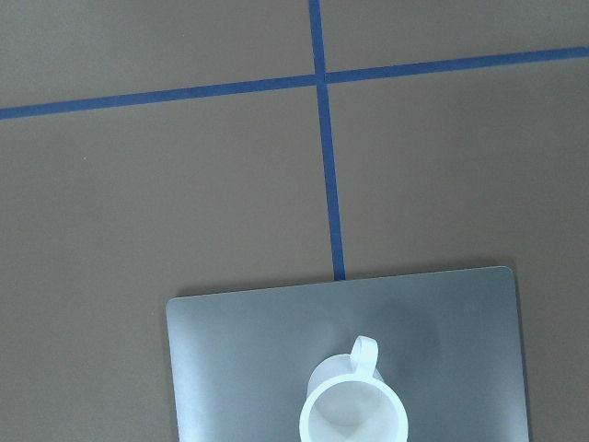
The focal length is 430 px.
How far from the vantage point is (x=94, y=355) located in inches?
15.50

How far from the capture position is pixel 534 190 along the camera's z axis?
0.377m

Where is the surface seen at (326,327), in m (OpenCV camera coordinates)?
(0.028, 0.092, 0.378)

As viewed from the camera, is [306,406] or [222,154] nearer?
[306,406]

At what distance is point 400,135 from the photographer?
0.381 metres

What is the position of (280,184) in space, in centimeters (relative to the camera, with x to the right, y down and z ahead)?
(-1.3, -3.5, 38.7)

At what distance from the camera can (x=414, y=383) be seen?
374mm

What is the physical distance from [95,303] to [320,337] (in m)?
0.209

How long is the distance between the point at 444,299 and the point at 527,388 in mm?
110

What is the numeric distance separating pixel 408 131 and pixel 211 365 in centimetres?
27.3

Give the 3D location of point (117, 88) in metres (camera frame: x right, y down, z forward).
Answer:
(-0.162, -0.123, 0.391)

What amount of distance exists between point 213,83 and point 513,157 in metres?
0.277

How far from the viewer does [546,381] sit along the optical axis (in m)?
0.378

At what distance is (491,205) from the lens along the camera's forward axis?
14.91 inches

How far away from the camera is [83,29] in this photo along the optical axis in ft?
1.283

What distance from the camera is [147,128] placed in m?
0.390

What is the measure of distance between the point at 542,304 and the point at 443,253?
0.321ft

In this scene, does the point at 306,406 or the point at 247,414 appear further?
the point at 247,414

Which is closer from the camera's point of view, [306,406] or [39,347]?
[306,406]

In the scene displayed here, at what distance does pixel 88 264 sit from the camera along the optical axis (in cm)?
39.4

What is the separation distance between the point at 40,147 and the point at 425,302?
37.7 cm
